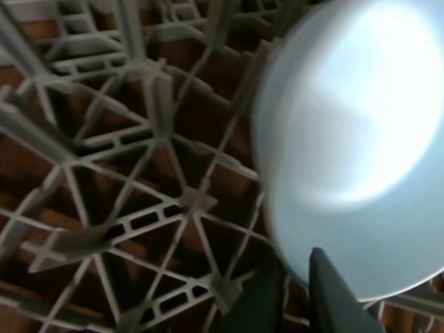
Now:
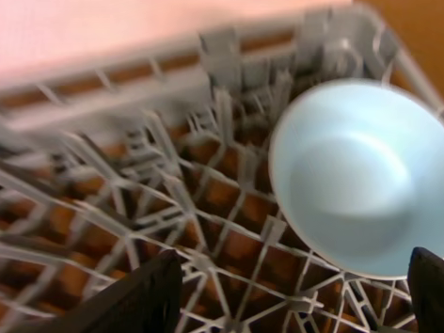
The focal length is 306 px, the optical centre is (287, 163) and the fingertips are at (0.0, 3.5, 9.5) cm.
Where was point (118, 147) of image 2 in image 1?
[45, 27]
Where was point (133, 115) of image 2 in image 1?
out of view
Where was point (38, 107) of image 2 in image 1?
out of view
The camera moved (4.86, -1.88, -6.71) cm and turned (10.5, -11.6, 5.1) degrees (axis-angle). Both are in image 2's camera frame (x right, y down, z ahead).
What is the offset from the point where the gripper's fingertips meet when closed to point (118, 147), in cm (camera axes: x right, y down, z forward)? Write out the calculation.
Match in image 1: (45, 27)
Lens distortion: small
Corrected for the turn = (45, 27) rotated by (-10.5, 11.6, -5.1) degrees = (135, 117)
Shift in y = 117 - 147 = -30 px
Pixels from centre = 117 - 163 = -46 px
Depth = (focal length · move down - pixels from centre · move ahead) / shift = (306 · (-1.88) - (-46) · (-6.71)) / (-30) = (-575.28 - 308.66) / (-30) = -883.94 / (-30) = 29.5 cm
Right of the camera ≈ -16.5 cm
Down from the camera ≈ -1.6 cm
From the fingertips = (right, down, depth) - fingertips = (-16.5, -1.6, 29.5) - (0.0, 3.5, 9.5) = (-16.5, -5.1, 20.0) cm
If I closed now, would that point be between the fingertips? no
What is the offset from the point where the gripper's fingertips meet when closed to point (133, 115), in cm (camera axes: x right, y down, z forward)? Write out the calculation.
Match in image 1: out of view, so can't triangulate
Depth ≈ 27.8 cm
Right of the camera ≈ -14.2 cm
Down from the camera ≈ -4.4 cm
From the fingertips = (right, down, depth) - fingertips = (-14.2, -4.4, 27.8) - (0.0, 3.5, 9.5) = (-14.2, -7.9, 18.3) cm
If I closed now, would that point be between the fingertips? no
